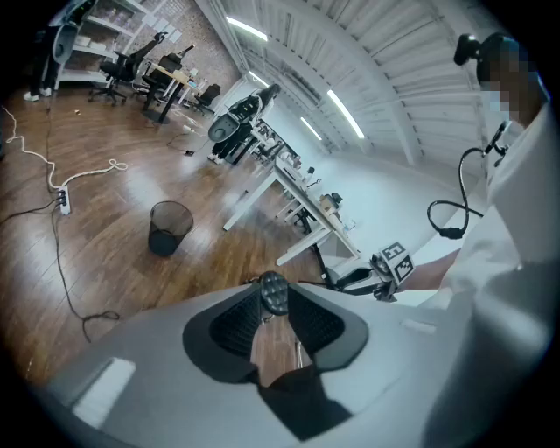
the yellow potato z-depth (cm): yellow potato not found
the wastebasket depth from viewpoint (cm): 70.9
